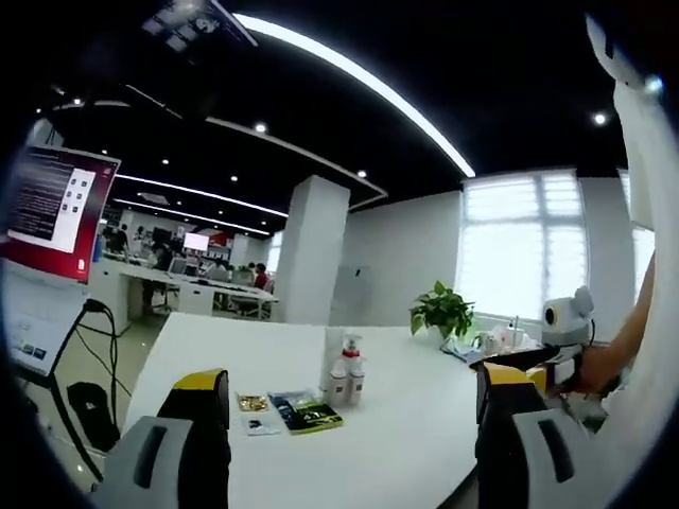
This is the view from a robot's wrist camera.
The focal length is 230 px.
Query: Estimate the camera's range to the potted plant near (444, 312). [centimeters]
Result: 113.3 centimeters
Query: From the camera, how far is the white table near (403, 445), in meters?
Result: 0.308 meters
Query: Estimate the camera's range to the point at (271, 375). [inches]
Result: 21.0 inches
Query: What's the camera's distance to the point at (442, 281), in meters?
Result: 2.695 meters
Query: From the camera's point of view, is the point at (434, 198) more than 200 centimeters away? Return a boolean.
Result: true
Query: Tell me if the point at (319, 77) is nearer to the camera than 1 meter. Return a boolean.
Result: false
